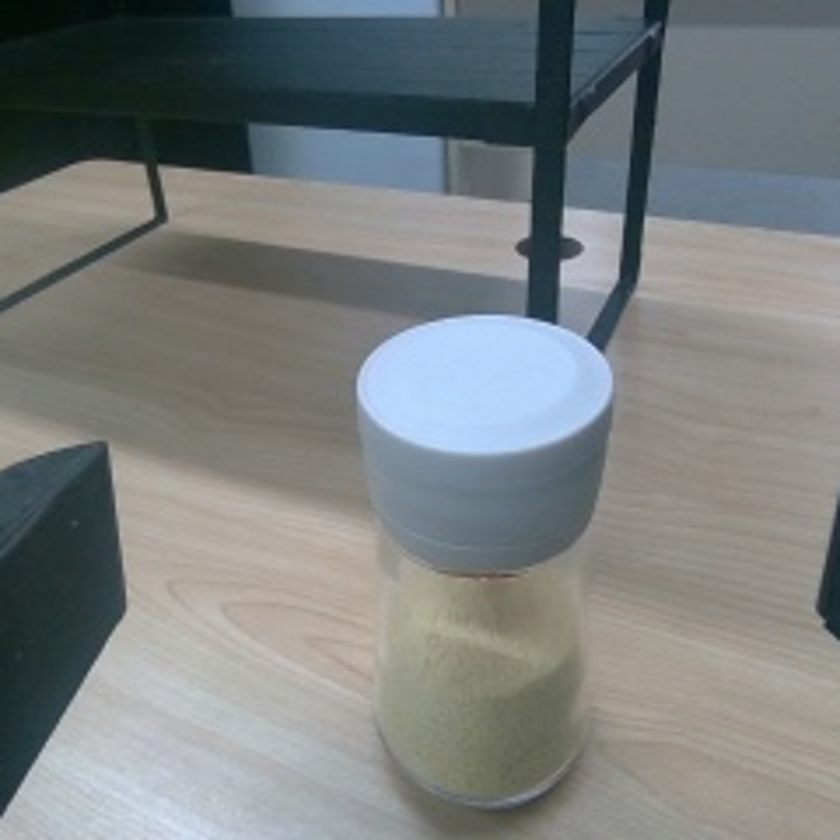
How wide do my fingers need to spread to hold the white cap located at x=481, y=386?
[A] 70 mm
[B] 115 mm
A
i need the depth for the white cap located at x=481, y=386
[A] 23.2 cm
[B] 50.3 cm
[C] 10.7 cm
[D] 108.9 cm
A
